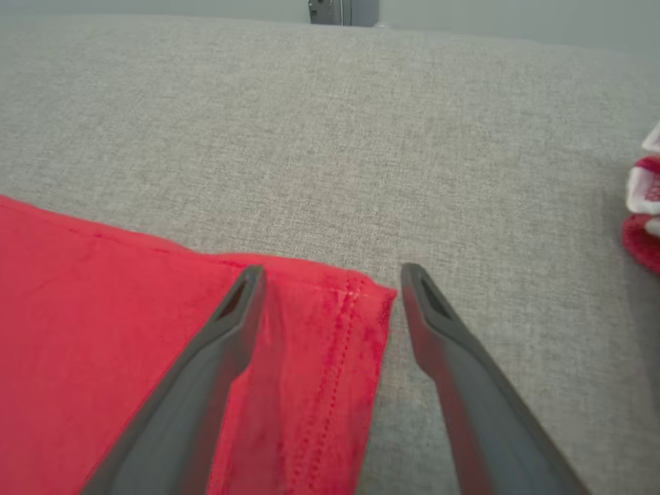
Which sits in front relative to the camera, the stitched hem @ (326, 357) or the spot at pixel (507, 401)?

spot at pixel (507, 401)

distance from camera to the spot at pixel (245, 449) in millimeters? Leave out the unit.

104

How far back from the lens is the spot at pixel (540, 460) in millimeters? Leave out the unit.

55

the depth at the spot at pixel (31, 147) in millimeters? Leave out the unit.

168

